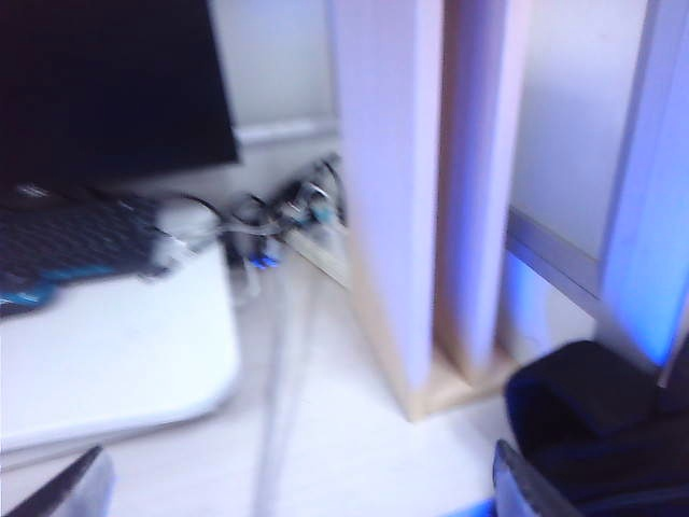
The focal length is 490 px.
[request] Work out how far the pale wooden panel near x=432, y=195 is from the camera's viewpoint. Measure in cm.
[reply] Roughly 35.3 centimeters.
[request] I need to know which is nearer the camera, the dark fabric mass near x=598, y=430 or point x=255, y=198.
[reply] The dark fabric mass near x=598, y=430 is in front.
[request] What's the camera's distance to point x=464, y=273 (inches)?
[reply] About 16.5 inches.
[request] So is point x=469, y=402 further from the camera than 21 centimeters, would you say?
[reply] Yes.
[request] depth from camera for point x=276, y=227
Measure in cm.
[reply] Somewhere near 76.8 centimeters.
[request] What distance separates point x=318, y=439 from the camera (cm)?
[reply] Estimated at 45.1 centimeters.
